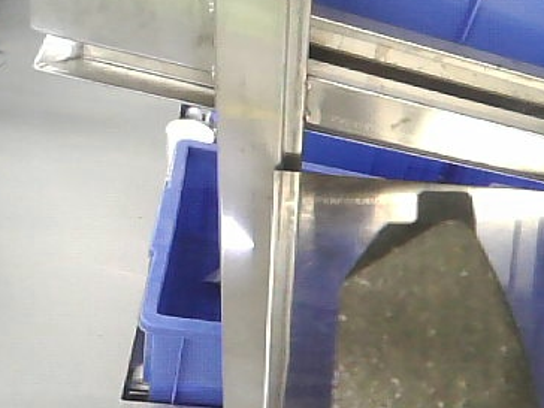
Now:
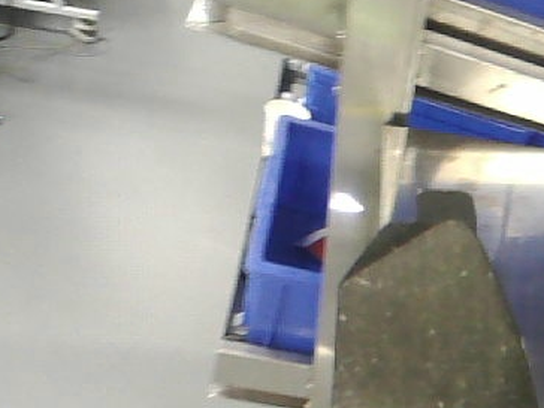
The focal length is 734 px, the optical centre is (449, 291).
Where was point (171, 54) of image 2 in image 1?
hidden
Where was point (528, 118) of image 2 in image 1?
[437, 153]
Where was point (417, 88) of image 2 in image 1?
[308, 127]
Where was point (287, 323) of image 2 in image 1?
[191, 378]
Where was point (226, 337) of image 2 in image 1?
[125, 395]
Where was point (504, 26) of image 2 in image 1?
[404, 50]
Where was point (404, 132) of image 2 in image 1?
[297, 178]
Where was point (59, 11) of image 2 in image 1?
out of view
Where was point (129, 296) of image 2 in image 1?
[32, 338]
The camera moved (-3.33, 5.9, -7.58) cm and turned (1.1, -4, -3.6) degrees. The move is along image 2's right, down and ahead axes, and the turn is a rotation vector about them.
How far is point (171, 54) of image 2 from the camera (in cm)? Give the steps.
Match in image 1: hidden, so can't triangulate
Depth ≈ 220.2 cm
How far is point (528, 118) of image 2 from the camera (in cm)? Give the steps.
Match in image 1: (437, 153)
Lens distortion: small
With the camera's turn undone = (437, 153) rotated by (-1.1, 4, 3.6) degrees = (496, 168)
Shift in y = 168 - 118 = 50 px
Pixels from centre = 168 - 291 = -123 px
Depth = (focal length · move down - pixels from centre · move ahead) / shift = (734 · 5.9 - (-123) · (-7.58)) / 50 = (4330.6 - 932.34) / 50 = 3398.26 / 50 = 68.0 cm
